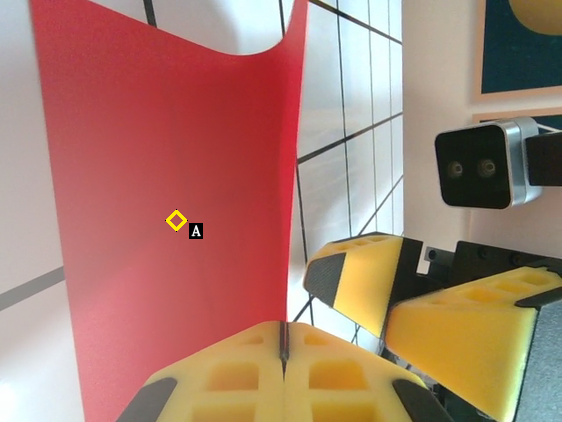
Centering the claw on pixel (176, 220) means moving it 4 cm to the left and 1 cm up.
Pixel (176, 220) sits 13 cm from the camera.
